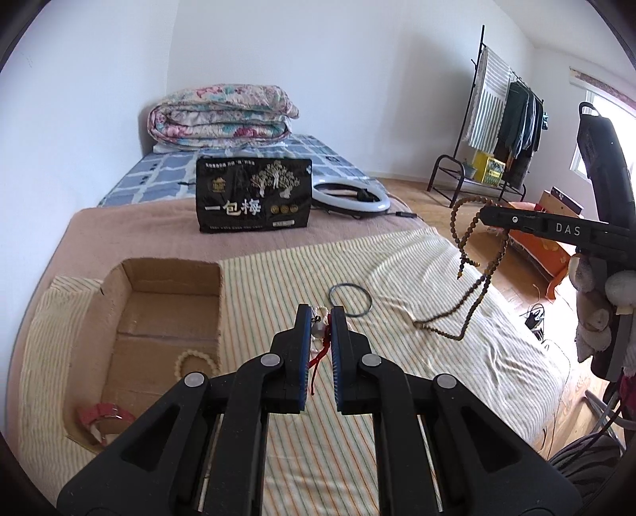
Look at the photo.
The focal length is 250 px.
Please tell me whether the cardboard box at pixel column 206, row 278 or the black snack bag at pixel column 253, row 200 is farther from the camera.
black snack bag
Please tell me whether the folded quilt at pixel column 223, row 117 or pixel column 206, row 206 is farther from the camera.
folded quilt at pixel column 223, row 117
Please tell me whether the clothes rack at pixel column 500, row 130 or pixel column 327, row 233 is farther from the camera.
clothes rack at pixel column 500, row 130
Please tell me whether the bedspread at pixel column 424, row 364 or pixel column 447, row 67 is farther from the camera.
pixel column 447, row 67
